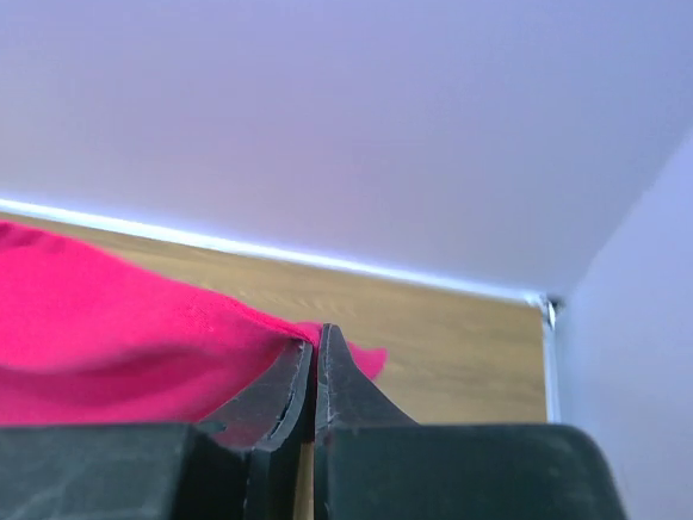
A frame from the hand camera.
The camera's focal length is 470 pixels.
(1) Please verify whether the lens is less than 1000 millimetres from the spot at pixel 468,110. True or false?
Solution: true
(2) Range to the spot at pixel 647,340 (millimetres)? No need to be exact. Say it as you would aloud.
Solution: four hundred fifty-seven millimetres
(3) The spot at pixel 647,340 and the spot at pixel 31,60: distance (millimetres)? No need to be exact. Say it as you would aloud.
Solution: seven hundred twenty millimetres
